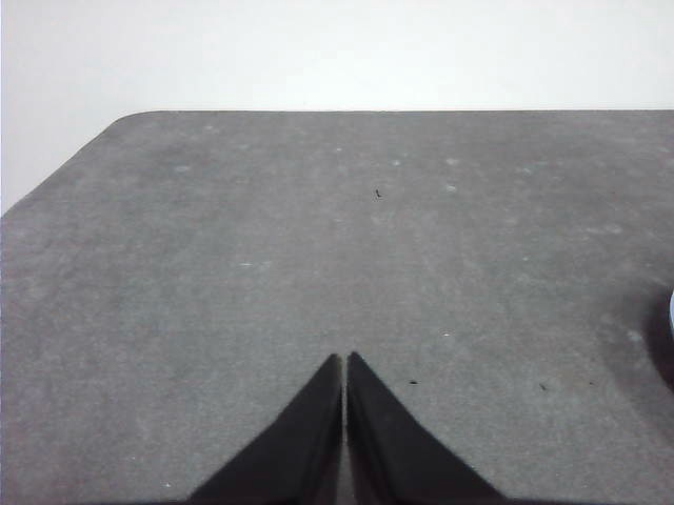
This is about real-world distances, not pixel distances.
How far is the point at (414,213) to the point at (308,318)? Somewhere around 176 millimetres.
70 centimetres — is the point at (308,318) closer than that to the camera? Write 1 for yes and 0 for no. 1
